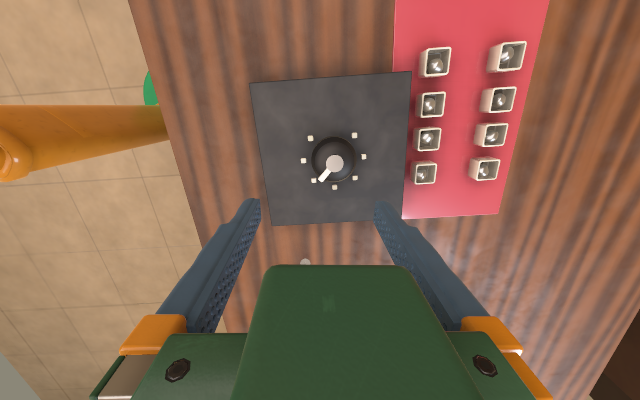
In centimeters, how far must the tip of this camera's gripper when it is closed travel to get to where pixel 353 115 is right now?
21.2

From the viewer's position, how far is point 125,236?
1439 mm

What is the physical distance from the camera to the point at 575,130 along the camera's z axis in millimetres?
385

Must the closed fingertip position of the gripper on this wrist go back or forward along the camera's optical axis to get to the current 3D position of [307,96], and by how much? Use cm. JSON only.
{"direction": "forward", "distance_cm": 15.3}

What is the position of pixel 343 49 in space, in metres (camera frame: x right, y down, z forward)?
(0.034, -0.220, 0.342)

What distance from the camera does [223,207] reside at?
0.437 m

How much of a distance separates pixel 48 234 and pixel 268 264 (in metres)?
1.824

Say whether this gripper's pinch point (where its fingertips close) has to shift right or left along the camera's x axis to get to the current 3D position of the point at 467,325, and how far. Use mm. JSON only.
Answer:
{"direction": "right", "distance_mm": 48}

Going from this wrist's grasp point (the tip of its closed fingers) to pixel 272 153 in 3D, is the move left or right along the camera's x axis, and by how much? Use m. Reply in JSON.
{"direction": "left", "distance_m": 0.070}

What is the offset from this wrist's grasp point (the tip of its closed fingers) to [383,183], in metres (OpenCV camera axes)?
(0.101, -0.033, 0.200)

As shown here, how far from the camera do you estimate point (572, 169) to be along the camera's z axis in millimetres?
409

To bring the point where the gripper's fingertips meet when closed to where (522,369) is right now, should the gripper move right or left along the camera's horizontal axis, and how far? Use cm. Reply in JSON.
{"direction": "right", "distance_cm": 5.6}

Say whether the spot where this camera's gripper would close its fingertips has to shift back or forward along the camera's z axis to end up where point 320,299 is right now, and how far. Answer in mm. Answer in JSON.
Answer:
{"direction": "back", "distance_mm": 128}

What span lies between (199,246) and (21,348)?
1.812m

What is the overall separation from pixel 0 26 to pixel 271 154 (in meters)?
1.663

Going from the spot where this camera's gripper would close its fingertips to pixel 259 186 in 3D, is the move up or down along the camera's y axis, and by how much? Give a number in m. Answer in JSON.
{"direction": "up", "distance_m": 0.032}

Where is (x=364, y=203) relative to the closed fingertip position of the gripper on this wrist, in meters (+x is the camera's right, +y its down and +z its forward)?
(0.074, -0.002, 0.213)

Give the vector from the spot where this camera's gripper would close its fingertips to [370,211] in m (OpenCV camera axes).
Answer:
(0.085, 0.012, 0.218)

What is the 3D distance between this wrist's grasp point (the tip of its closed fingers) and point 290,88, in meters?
0.221

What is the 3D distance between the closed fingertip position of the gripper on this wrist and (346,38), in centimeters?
29.6
